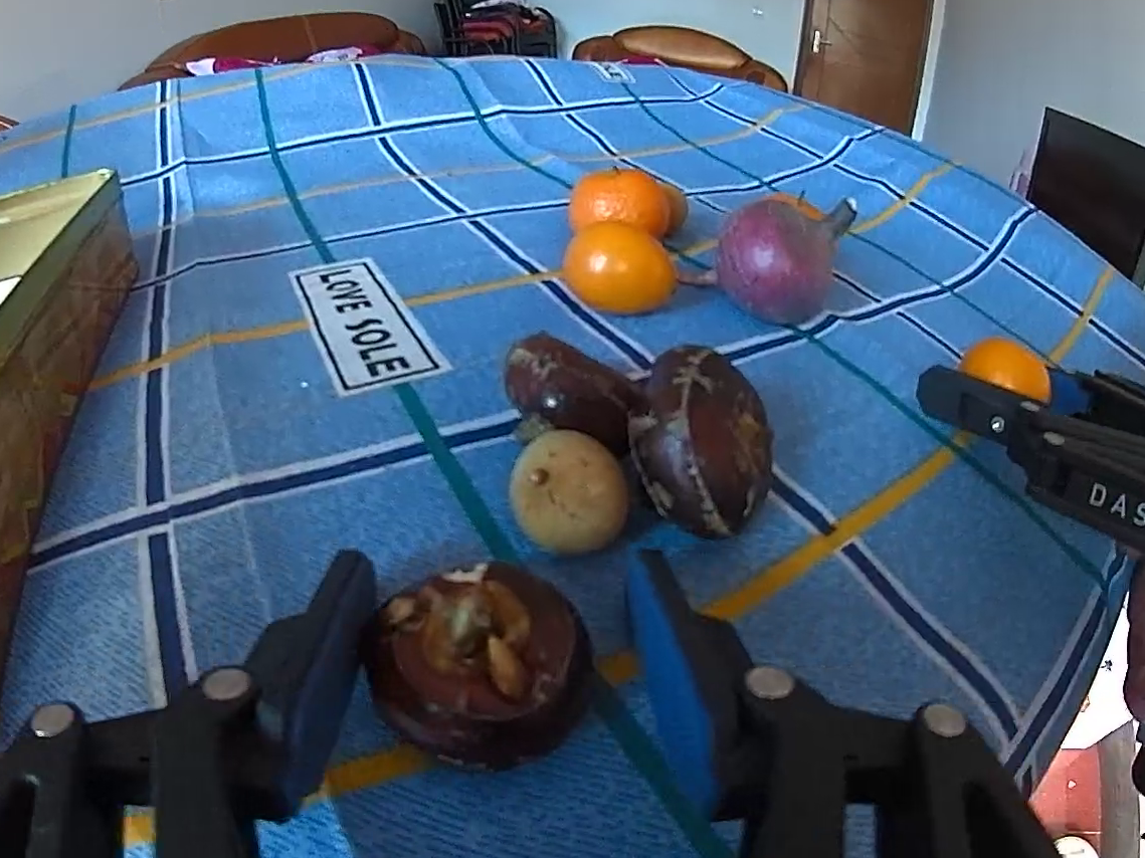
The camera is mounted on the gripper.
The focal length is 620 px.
The width across the small tan fruit at (569, 490) works out to 2.6 cm.
Between the dark brown mangosteen at (479, 664) and the purple fruit at (775, 262), the one closer to the camera is the dark brown mangosteen.
Between the small tan fruit at (569, 490) and the dark brown mangosteen at (479, 664), the distance is 4.6 cm.
